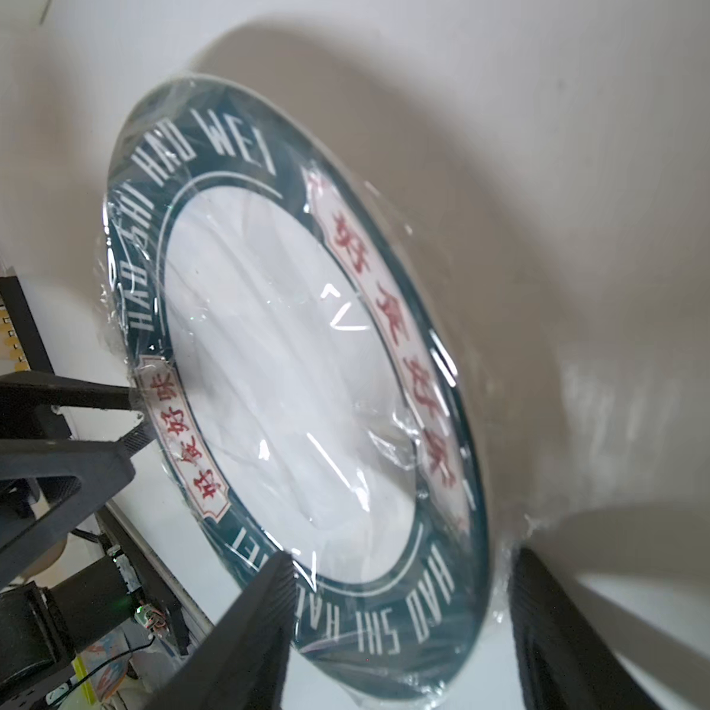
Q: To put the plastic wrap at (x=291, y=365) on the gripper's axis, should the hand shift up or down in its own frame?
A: The gripper should go up.
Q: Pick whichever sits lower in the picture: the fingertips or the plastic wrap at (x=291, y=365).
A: In the picture, the fingertips appear lower than the plastic wrap at (x=291, y=365).
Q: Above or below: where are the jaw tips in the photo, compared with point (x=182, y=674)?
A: In the photo, the jaw tips are above point (x=182, y=674).
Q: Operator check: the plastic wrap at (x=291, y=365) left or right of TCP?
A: Confirmed: left.
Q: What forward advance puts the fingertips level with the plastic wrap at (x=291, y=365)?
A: 42 mm from the fingertips.
